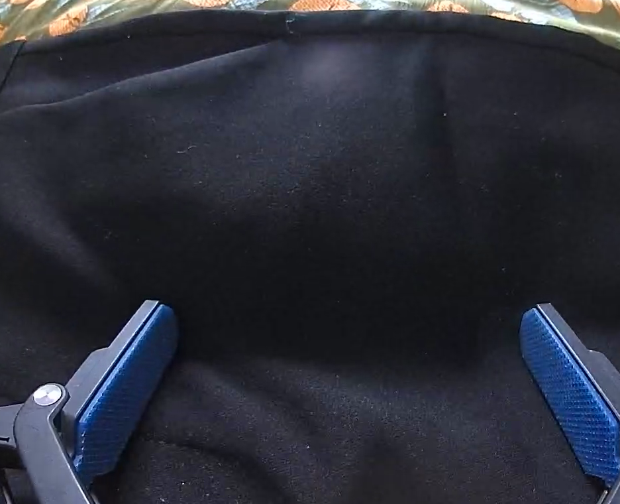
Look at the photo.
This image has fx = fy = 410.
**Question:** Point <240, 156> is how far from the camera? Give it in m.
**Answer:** I'd say 0.123 meters.

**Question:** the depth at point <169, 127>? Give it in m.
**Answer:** Its depth is about 0.128 meters.

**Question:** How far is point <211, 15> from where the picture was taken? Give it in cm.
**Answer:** The depth is 15.9 centimeters.

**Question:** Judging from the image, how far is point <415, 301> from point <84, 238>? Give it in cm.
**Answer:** Straight line: 10.2 centimeters.

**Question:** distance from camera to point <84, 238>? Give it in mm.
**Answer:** About 116 millimeters.

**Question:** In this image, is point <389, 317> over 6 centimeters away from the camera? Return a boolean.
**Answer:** true

